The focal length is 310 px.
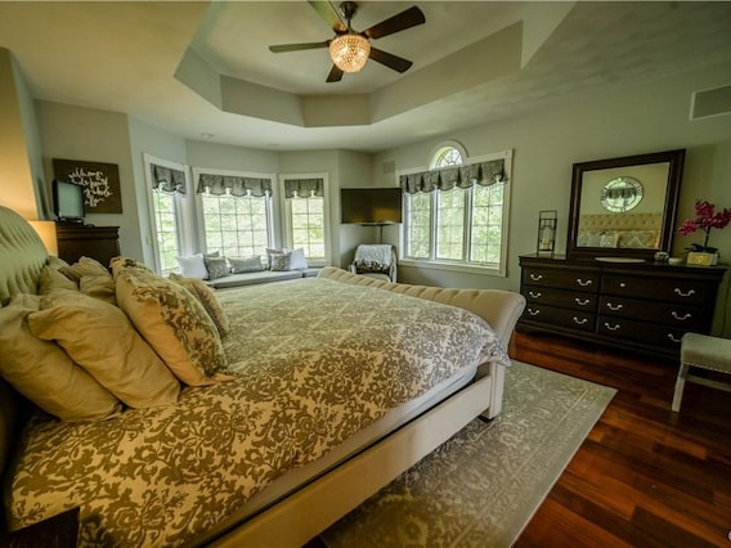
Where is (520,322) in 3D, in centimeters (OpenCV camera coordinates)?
(180, 56, 355)

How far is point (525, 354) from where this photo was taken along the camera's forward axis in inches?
118

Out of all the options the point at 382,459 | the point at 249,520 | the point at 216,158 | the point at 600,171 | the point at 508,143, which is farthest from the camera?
the point at 216,158

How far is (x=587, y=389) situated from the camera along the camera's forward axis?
235 cm

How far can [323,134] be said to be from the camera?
13.9ft

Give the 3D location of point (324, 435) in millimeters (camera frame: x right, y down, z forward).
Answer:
(-148, 588, 1114)

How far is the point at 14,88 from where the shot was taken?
2.30m

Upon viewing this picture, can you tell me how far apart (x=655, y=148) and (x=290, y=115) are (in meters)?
3.84

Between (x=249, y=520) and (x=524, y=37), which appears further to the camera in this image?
(x=524, y=37)

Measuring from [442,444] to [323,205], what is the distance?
14.2 feet

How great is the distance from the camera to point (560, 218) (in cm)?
348

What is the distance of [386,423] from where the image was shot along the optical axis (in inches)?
54.7

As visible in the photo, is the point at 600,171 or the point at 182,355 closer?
the point at 182,355

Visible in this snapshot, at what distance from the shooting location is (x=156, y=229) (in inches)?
152

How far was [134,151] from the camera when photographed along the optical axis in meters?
3.49

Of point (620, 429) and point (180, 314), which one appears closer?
point (180, 314)

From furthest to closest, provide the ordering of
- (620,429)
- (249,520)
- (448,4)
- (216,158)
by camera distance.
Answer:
(216,158) → (448,4) → (620,429) → (249,520)

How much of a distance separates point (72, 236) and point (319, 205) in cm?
337

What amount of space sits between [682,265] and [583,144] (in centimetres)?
154

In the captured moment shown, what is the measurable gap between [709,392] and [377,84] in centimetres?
412

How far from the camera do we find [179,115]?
3458mm

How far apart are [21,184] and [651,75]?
215 inches

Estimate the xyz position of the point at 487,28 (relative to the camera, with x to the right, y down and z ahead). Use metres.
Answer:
(1.03, -2.08, 2.60)
